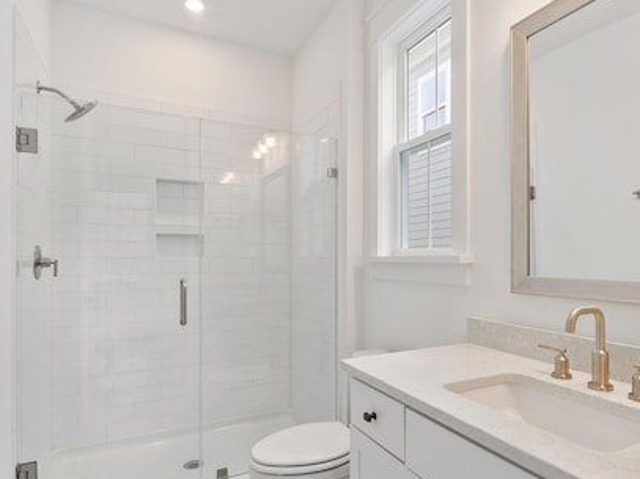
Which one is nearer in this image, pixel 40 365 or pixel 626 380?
pixel 626 380

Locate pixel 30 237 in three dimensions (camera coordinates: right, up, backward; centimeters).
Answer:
(-134, 0, -216)

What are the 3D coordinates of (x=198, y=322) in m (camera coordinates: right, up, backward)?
(-0.74, -0.53, -2.77)

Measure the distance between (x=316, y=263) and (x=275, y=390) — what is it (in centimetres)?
93

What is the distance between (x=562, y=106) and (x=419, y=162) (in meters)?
0.87

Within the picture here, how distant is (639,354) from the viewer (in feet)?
3.21

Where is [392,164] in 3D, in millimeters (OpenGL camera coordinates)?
(393, 393, -2226)

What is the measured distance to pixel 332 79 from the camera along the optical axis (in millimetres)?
2600

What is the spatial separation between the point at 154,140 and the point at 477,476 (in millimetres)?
2578

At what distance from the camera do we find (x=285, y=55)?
10.6ft

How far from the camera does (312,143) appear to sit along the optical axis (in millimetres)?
2777

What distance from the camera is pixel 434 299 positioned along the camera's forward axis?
5.86ft

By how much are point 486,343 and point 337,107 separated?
1.64 meters

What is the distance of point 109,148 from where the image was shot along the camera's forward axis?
2671mm

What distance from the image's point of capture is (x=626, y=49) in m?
1.09

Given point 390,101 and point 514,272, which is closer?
point 514,272

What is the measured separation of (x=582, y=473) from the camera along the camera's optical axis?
0.59 meters

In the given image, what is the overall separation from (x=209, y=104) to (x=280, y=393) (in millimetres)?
2037

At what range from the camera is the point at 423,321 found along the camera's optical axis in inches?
72.9

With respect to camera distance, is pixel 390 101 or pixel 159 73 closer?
pixel 390 101

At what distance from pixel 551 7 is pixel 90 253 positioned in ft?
8.36

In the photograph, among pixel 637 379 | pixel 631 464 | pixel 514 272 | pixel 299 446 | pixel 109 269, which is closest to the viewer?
pixel 631 464

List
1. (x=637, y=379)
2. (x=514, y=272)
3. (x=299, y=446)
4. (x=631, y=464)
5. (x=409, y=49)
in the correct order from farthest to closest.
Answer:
1. (x=409, y=49)
2. (x=299, y=446)
3. (x=514, y=272)
4. (x=637, y=379)
5. (x=631, y=464)
